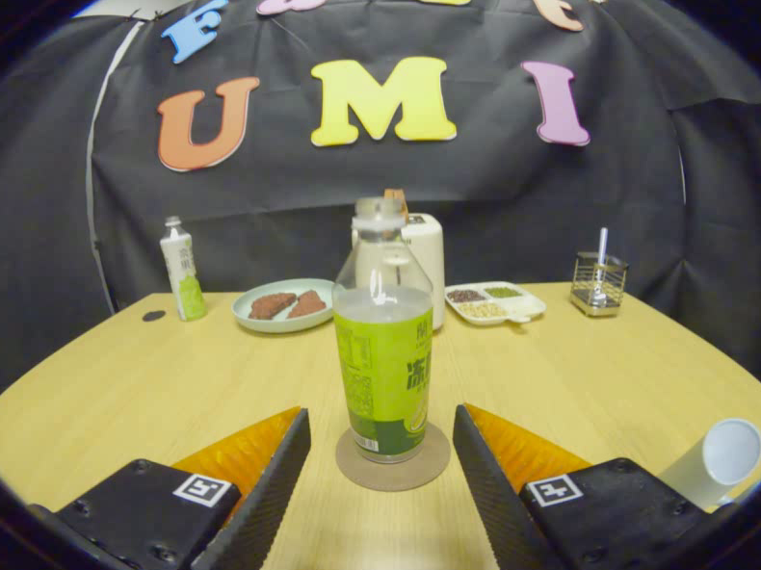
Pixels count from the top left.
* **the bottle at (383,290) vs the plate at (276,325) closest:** bottle
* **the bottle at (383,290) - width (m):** 0.052
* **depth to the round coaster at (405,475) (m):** 0.183
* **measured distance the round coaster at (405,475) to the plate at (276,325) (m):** 0.308
